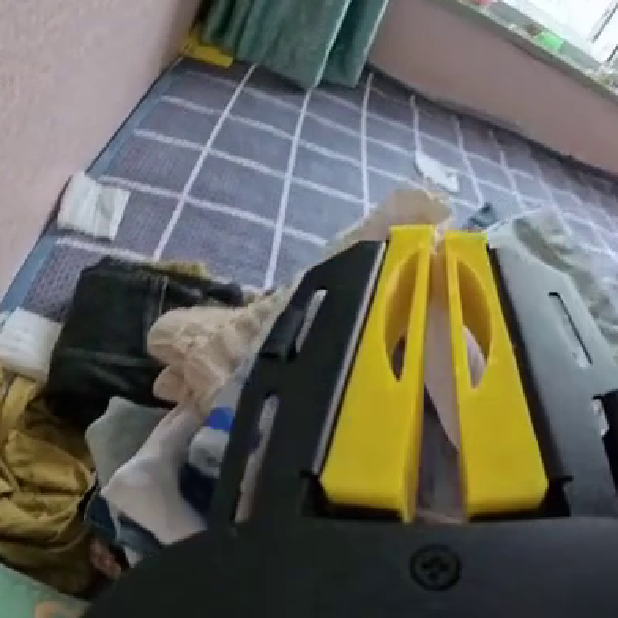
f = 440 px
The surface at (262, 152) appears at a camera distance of one hundred fifty-three centimetres.
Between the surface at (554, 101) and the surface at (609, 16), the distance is eighty centimetres.
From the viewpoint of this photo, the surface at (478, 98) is two hundred thirty-five centimetres away.
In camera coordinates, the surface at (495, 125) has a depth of two hundred forty-eight centimetres.
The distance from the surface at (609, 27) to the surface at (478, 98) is one hundred fifteen centimetres.
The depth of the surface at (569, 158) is two hundred sixty-one centimetres.
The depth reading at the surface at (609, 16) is two hundred five centimetres.
